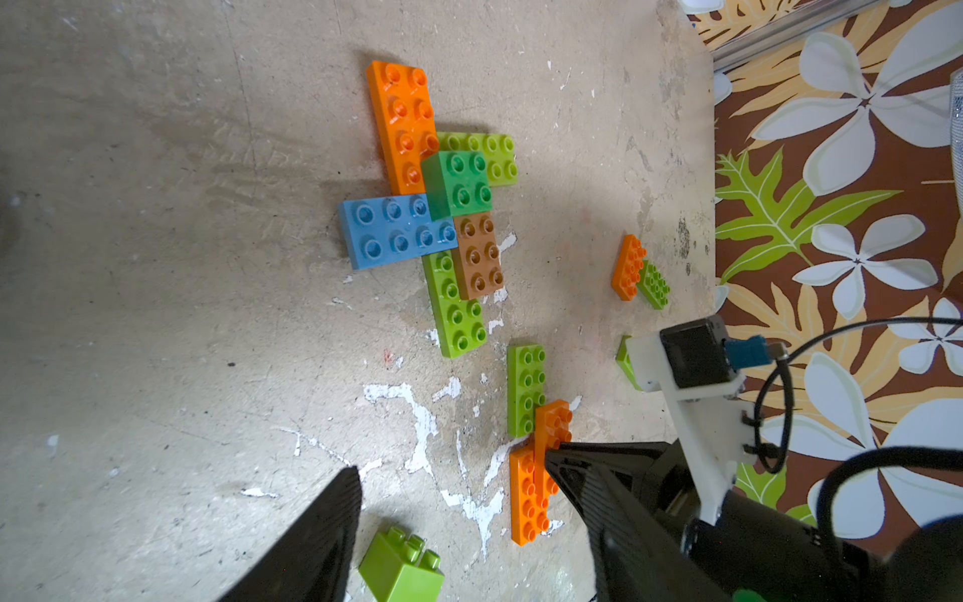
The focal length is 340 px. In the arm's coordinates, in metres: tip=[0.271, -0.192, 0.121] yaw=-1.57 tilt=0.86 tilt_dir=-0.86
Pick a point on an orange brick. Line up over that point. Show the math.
Orange brick: at (396, 82)
Where the gripper would land: (340, 406)
Offset right in the picture ≈ 0.016 m
Offset up in the picture ≈ 0.158 m
Picture right, in the arm's axes = (cos(yaw), sin(yaw)) = (cos(-1.57), sin(-1.57)) = (0.001, -1.000)
Picture up, in the arm's axes = (-sin(yaw), cos(yaw)) = (1.000, 0.001)
Move = offset right × picture right + offset up × picture up = 0.016 × (0.001, -1.000) + 0.158 × (1.000, 0.001) = (0.158, -0.016) m
New position = tip + move = (0.271, -0.192) + (0.158, -0.016) = (0.429, -0.208) m
Distance to move = √(0.158² + (-0.016)²) = 0.159 m
Lined up to begin with (within 0.02 m)? 0.159 ≥ 0.02, so no
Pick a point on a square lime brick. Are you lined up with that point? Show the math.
Square lime brick: at (526, 358)
Where the gripper would land: (340, 406)
Offset right in the picture ≈ 0.135 m
Offset up in the picture ≈ 0.013 m
Picture right, in the arm's axes = (cos(yaw), sin(yaw)) = (cos(-1.57), sin(-1.57)) = (0.001, -1.000)
Picture up, in the arm's axes = (-sin(yaw), cos(yaw)) = (1.000, 0.001)
Move = offset right × picture right + offset up × picture up = 0.135 × (0.001, -1.000) + 0.013 × (1.000, 0.001) = (0.013, -0.135) m
New position = tip + move = (0.271, -0.192) + (0.013, -0.135) = (0.284, -0.327) m
Distance to move = √(0.013² + (-0.135)²) = 0.136 m
Lined up (within 0.02 m)? 0.136 ≥ 0.02, so no
